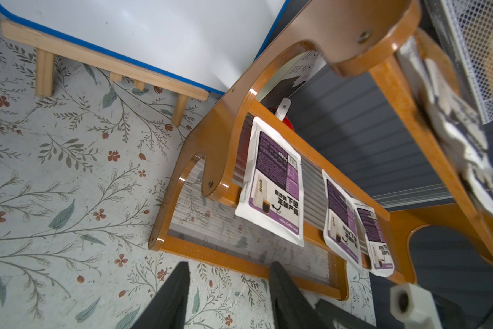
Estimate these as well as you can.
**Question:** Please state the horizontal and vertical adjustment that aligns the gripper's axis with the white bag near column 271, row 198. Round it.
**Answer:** 0.05 m right, 0.03 m down

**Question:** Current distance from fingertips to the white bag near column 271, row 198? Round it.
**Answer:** 0.12 m

